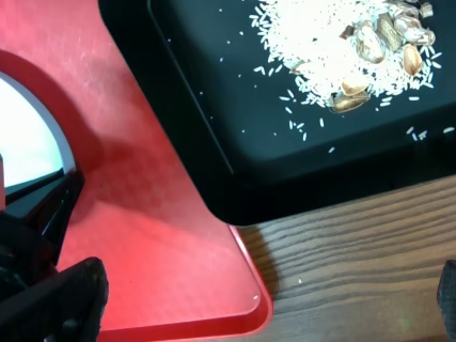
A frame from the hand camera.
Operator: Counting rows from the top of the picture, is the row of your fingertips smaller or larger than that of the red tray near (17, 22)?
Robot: larger
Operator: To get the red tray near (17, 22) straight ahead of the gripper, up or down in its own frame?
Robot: up
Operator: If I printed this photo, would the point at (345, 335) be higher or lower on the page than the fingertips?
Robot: lower
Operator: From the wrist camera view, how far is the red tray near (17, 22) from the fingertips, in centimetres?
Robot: 29.2
